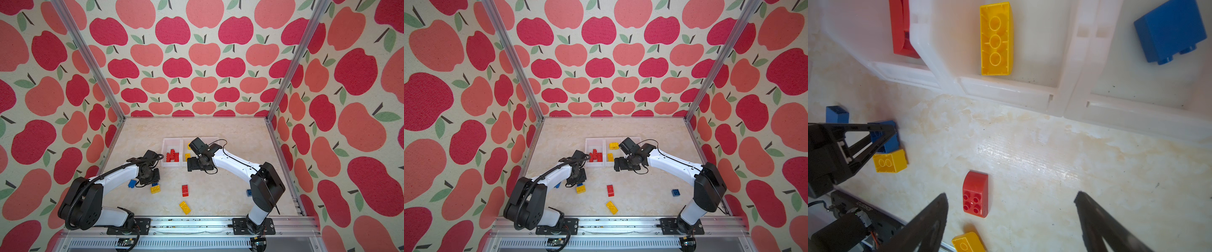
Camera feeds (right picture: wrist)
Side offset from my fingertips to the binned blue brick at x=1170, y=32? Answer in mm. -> right 132 millimeters
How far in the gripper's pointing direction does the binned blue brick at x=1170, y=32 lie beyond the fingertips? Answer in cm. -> ~7.0 centimeters
